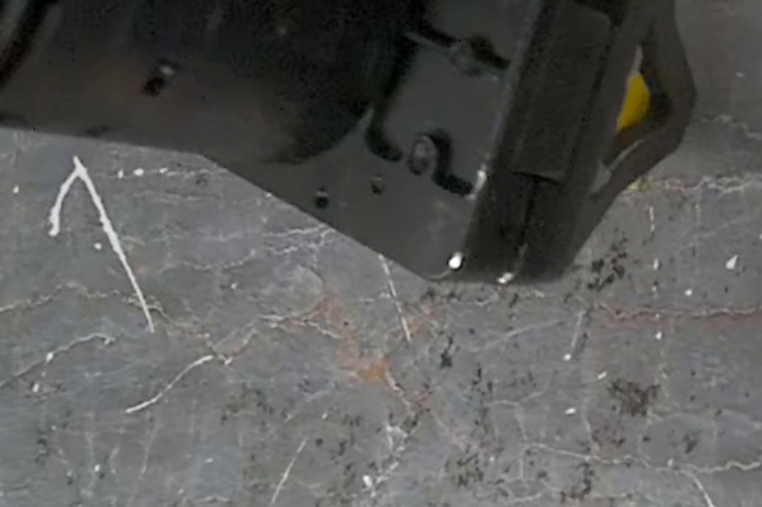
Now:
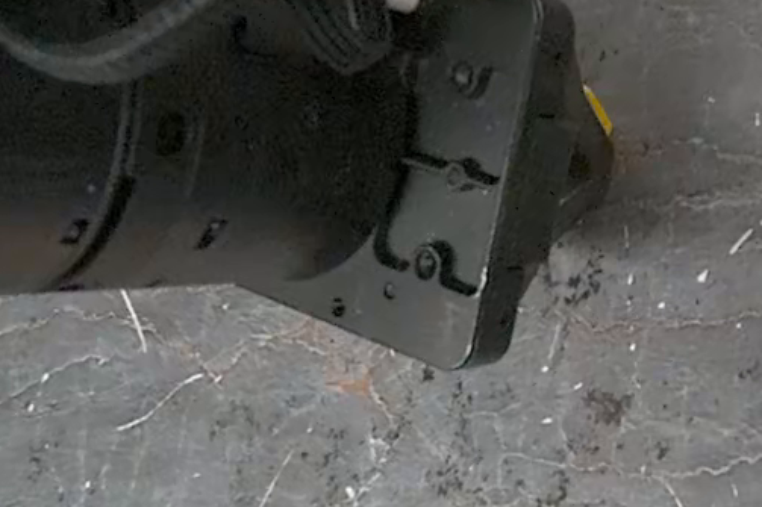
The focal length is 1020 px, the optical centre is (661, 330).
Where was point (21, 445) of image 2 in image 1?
[27, 426]
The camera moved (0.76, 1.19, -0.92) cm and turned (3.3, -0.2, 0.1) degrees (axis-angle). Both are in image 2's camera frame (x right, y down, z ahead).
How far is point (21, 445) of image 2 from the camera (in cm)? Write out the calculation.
In image 1: (27, 426)
Lens distortion: small, but non-square pixels can throw off triangulation
Depth ≈ 32.1 cm
